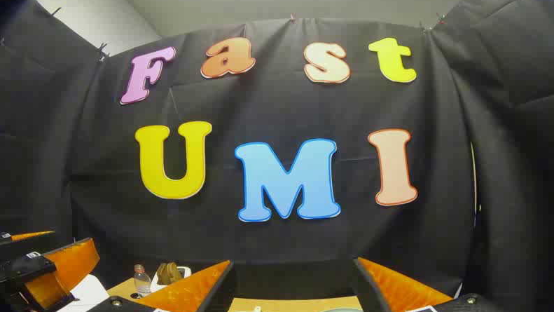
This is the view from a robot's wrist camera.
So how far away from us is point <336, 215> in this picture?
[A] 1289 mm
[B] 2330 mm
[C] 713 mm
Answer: C
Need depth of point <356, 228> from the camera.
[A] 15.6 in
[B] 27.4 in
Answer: B
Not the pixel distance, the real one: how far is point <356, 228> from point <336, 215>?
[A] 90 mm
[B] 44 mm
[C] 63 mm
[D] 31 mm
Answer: A
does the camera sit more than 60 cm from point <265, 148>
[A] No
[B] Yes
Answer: B
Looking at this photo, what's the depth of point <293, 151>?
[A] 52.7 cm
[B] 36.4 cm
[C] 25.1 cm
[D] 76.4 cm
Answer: D
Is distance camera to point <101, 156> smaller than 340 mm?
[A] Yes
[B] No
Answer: B
